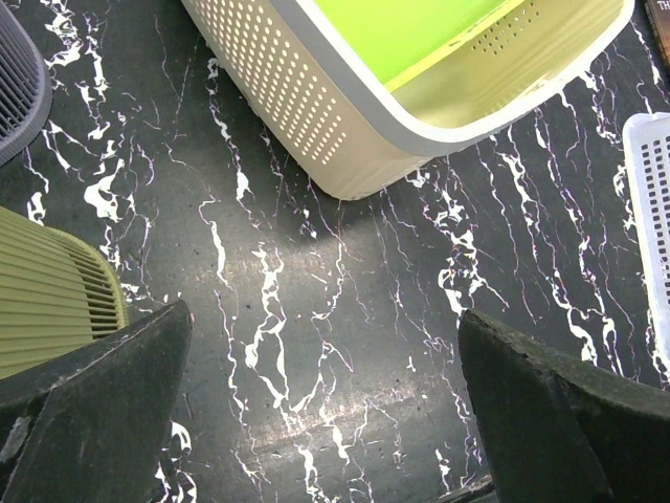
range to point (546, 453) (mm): 92
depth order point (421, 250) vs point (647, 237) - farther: point (647, 237)
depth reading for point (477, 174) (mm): 523
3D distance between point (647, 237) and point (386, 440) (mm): 425
